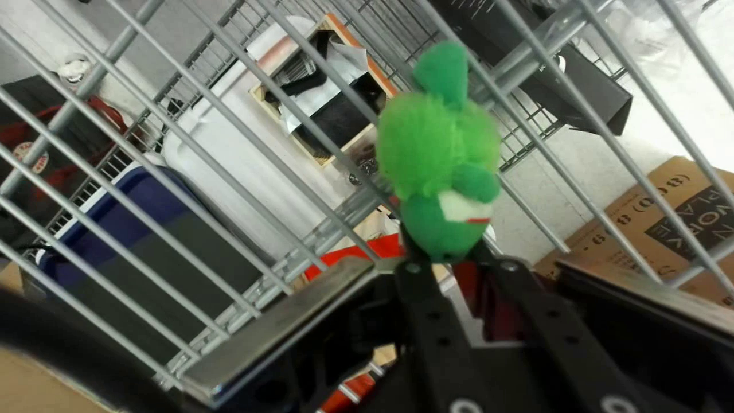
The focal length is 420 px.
**Depth to pixel (x=205, y=122), please. Tell me briefly.**
I'd say 58.5 cm.

**Work out how far pixel (x=28, y=191) is from the camera's viewpoint. Tell me briefly.**
Roughly 85.9 cm.

**I'd like the distance from the camera to pixel (x=200, y=35). Tell me briefly.**
Roughly 85.8 cm from the viewpoint.

**camera to pixel (x=69, y=279) distance pls
Tell me briefly.**
65.3 cm, roughly.

